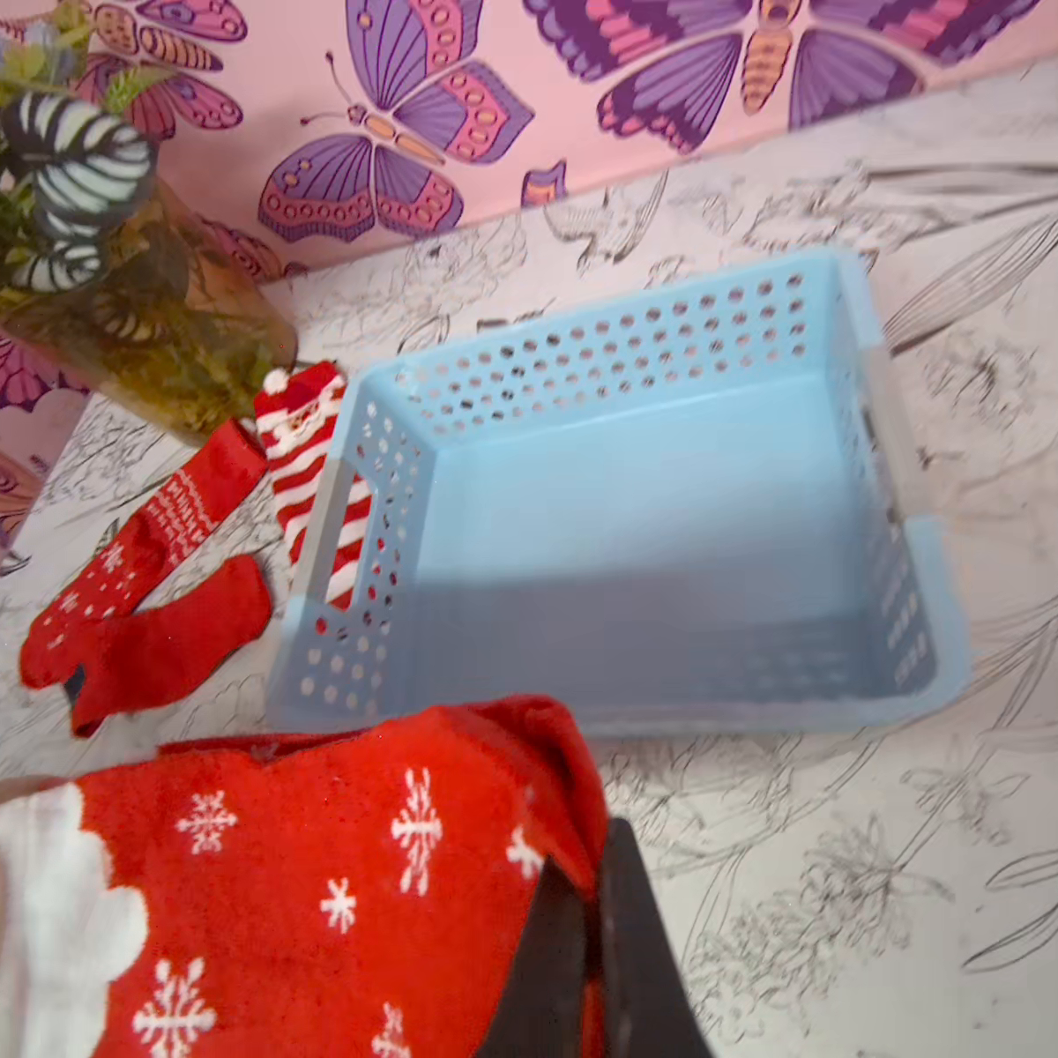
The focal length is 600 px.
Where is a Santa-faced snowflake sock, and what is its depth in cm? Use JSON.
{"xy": [166, 531], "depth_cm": 49.5}
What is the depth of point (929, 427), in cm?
32.3
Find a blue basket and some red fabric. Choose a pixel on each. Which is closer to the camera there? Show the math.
Blue basket: pixel (653, 538), depth ≈ 34.5 cm
Red fabric: pixel (148, 655), depth ≈ 42.5 cm
Comparison: 34.5 < 42.5
Answer: blue basket
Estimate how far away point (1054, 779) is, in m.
0.242
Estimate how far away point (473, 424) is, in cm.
40.7
